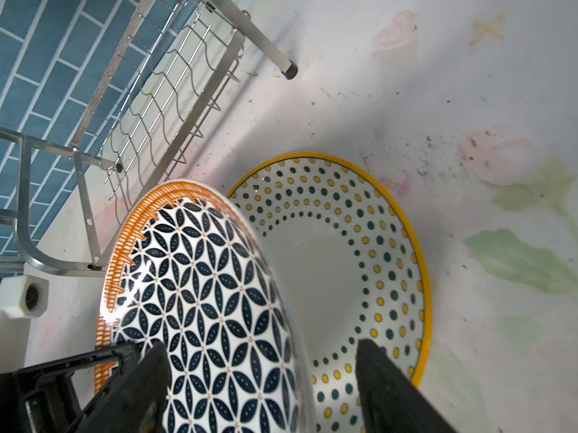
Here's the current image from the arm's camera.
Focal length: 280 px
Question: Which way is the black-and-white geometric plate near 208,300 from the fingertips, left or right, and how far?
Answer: left by 0.04 metres

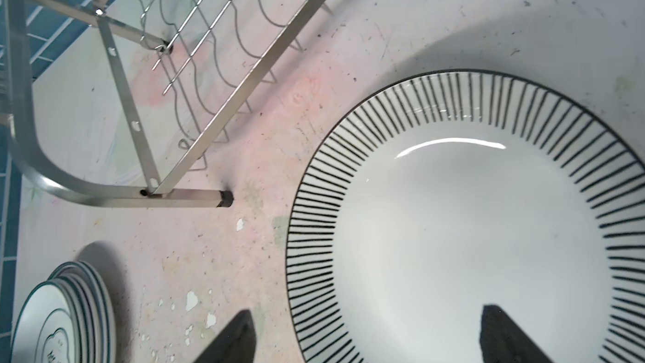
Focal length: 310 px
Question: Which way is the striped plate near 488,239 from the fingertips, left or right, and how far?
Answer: right by 0.08 metres

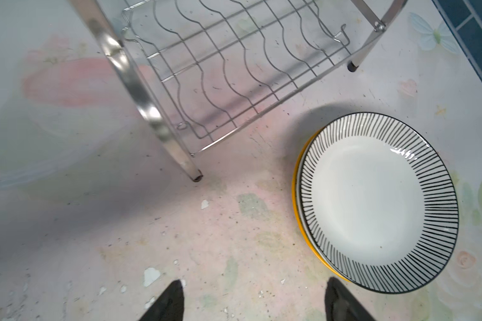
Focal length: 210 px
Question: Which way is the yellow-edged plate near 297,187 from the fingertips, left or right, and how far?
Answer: right by 0.05 metres

